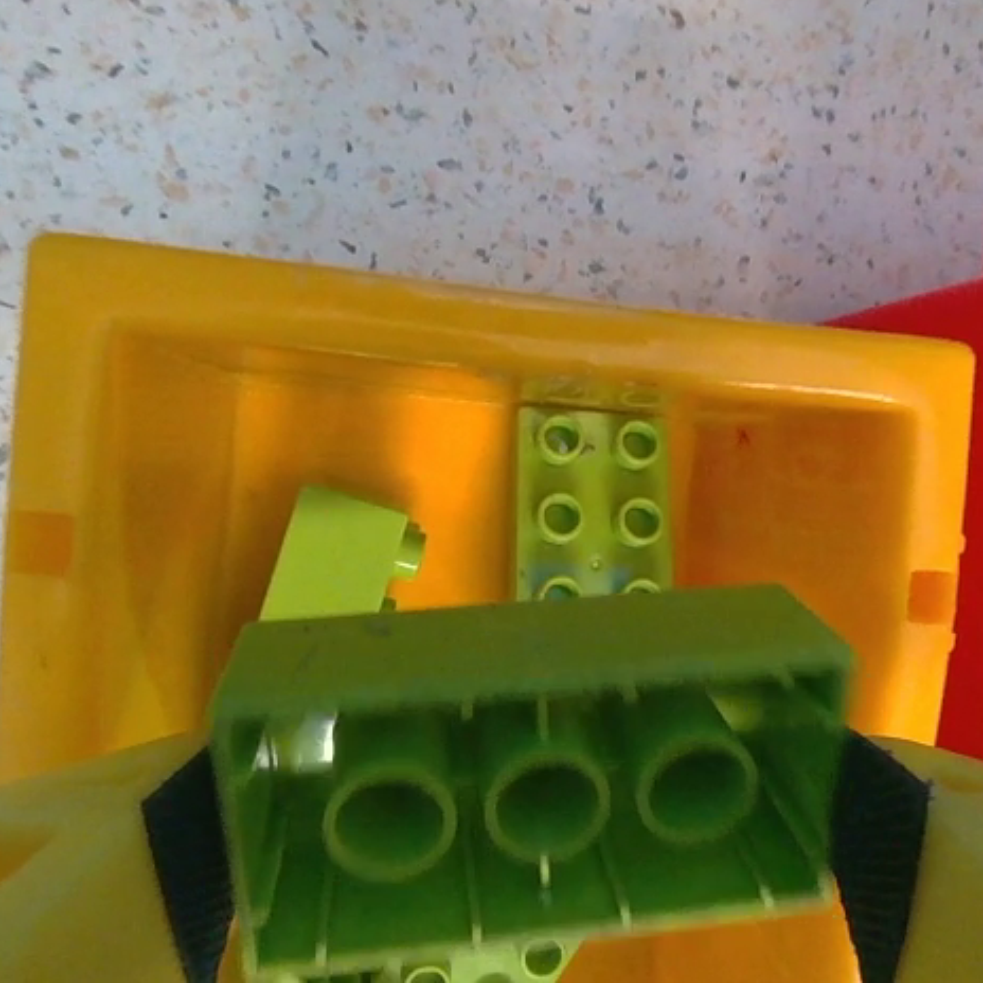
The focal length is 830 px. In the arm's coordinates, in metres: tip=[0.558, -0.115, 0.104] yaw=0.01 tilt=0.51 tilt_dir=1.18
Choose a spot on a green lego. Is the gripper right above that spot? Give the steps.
Green lego: pixel (528, 710)
Spot straight below the gripper: (538, 776)
Gap right in the picture ≈ -0.003 m
Gap up in the picture ≈ 0.011 m
Picture right, in the arm's axes = (cos(yaw), sin(yaw)) = (cos(0.01), sin(0.01)) = (1.000, 0.010)
Picture up, in the arm's axes = (-sin(yaw), cos(yaw)) = (-0.010, 1.000)
Move = gap right * picture right + gap up * picture up = -0.003 * (1.000, 0.010) + 0.011 * (-0.010, 1.000) = (-0.003, 0.011) m
New position = tip + move = (0.558, -0.115) + (-0.003, 0.011) = (0.555, -0.104) m
Length of the move = sqrt((-0.003)^2 + 0.011^2) = 0.011 m
Lined up (within 0.02 m)? 0.011 < 0.02, so yes
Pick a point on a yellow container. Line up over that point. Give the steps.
Yellow container: pixel (83, 560)
Spot straight below the gripper: (538, 776)
Gap right in the picture ≈ -0.051 m
Gap up in the picture ≈ 0.025 m
Picture right, in the arm's axes = (cos(yaw), sin(yaw)) = (cos(0.01), sin(0.01)) = (1.000, 0.010)
Picture up, in the arm's axes = (-sin(yaw), cos(yaw)) = (-0.010, 1.000)
Move = gap right * picture right + gap up * picture up = -0.051 * (1.000, 0.010) + 0.025 * (-0.010, 1.000) = (-0.051, 0.024) m
New position = tip + move = (0.558, -0.115) + (-0.051, 0.024) = (0.507, -0.091) m
Length of the move = sqrt((-0.051)^2 + 0.024^2) = 0.056 m
Lined up already (within 0.02 m)? 0.056 >= 0.02, so no
